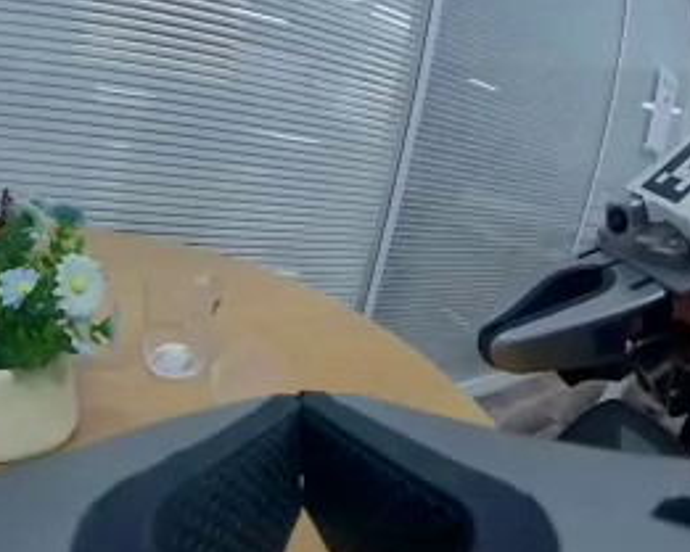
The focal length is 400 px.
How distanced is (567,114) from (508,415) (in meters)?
1.269

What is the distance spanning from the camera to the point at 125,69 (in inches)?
24.40

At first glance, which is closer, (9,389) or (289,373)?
(9,389)

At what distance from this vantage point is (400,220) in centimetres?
110.3

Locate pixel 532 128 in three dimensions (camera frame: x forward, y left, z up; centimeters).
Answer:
(123.6, -64.7, 47.4)

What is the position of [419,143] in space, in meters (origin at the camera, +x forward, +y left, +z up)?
(1.026, -0.205, 0.349)

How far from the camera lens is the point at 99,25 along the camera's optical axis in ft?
1.831

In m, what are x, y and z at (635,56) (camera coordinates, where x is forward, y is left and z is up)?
(1.445, -1.361, 0.912)

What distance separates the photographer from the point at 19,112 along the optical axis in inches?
21.96

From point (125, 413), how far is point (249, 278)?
0.357 metres

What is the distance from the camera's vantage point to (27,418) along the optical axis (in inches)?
8.93

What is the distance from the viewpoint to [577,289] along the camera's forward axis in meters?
0.256

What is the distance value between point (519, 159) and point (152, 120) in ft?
3.721

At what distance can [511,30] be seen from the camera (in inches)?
40.61

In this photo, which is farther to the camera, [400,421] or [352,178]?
[352,178]

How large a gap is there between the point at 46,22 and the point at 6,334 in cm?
67.3

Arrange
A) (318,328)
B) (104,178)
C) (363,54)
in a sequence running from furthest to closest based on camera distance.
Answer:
1. (363,54)
2. (104,178)
3. (318,328)

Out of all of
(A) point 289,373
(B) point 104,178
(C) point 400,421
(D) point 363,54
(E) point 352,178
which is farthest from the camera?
(E) point 352,178

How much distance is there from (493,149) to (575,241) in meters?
0.768

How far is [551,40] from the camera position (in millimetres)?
1131

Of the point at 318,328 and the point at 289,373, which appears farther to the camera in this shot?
the point at 318,328

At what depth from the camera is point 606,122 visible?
1.473 meters

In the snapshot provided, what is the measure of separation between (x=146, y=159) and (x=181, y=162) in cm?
7.2
